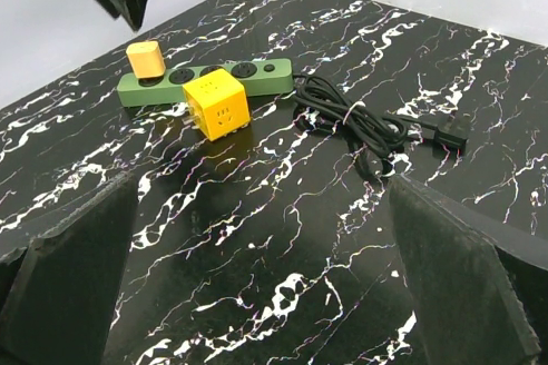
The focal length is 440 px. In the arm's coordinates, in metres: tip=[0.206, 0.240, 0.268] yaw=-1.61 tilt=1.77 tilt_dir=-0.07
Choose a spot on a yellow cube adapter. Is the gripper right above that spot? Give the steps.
Yellow cube adapter: at (215, 97)
Going straight down, the gripper lands: below the image
Offset right in the image ≈ -0.083 m
Offset up in the image ≈ 0.327 m
Image right, in the arm's axes = (cos(yaw), sin(yaw)) = (cos(-1.61), sin(-1.61)) = (-0.039, -0.999)
Image up, in the arm's axes = (-sin(yaw), cos(yaw)) = (0.999, -0.039)
Move = offset right × image right + offset up × image up = -0.083 × (-0.039, -0.999) + 0.327 × (0.999, -0.039) = (0.330, 0.070) m
Target = tip + move = (0.206, 0.240) + (0.330, 0.070) = (0.536, 0.310) m
Length of the move = √(0.330² + 0.070²) = 0.337 m
Lined up (within 0.02 m)? 0.337 ≥ 0.02, so no
